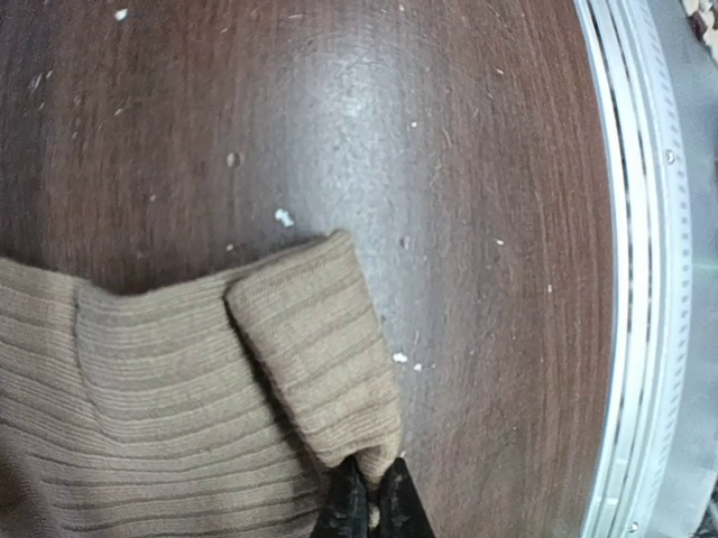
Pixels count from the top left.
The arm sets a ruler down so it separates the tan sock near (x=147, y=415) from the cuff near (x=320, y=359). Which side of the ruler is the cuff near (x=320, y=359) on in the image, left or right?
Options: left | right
right

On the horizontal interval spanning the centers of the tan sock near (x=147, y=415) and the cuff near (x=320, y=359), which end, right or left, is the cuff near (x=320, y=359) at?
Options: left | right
right

